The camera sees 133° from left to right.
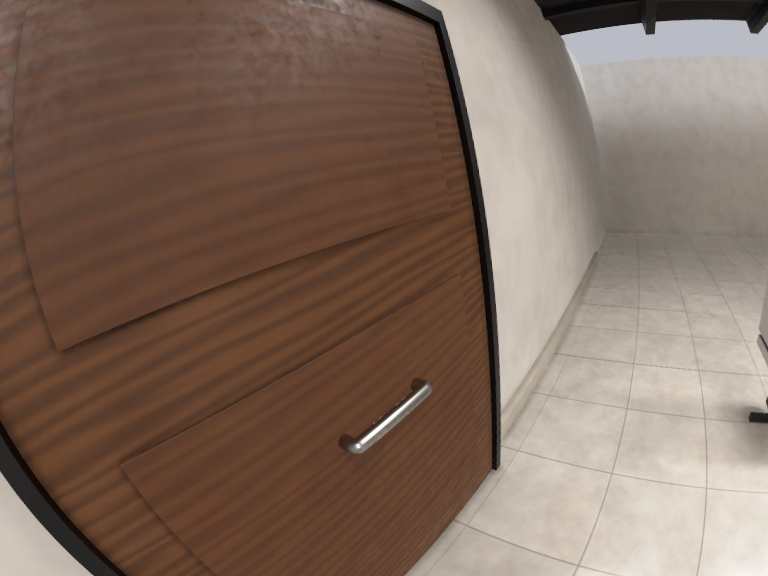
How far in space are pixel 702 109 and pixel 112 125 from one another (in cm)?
874.1

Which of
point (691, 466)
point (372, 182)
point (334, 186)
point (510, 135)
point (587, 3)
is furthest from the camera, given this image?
point (587, 3)

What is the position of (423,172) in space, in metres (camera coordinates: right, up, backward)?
(0.123, 0.360, -0.983)

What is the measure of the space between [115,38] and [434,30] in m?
1.137

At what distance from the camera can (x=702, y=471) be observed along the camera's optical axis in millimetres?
990

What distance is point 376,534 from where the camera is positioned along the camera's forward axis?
0.919 m

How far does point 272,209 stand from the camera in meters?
0.630

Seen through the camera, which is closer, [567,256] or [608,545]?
[608,545]

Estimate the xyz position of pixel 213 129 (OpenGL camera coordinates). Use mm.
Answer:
(-322, 299, -517)

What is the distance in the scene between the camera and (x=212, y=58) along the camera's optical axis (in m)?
0.485

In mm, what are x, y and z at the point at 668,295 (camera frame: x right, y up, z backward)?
(3440, -91, -2958)

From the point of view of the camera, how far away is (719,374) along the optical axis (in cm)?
154.4

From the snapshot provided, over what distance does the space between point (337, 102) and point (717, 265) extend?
5.893m

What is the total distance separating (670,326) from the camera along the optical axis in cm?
238.4

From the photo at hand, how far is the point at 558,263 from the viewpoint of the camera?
9.040ft

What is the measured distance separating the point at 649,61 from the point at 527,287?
23.641 feet

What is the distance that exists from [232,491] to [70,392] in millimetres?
393

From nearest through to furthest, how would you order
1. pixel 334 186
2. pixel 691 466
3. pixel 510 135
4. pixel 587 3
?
pixel 334 186, pixel 691 466, pixel 510 135, pixel 587 3

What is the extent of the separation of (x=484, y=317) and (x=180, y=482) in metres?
1.229

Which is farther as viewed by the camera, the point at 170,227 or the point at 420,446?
the point at 420,446

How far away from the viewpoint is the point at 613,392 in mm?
1902

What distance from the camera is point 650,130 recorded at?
16.296 ft

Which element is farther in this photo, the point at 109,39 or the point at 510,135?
the point at 510,135
